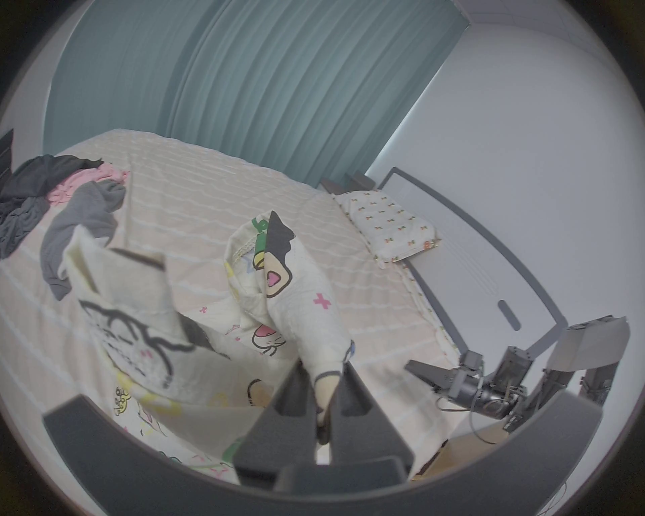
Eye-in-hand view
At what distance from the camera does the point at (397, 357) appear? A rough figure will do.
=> roughly 41 centimetres
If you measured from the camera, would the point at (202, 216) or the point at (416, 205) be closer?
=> the point at (202, 216)
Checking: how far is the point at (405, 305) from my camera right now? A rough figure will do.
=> roughly 63 centimetres
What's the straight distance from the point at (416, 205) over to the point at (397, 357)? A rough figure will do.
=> roughly 97 centimetres
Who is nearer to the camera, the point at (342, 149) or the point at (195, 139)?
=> the point at (195, 139)
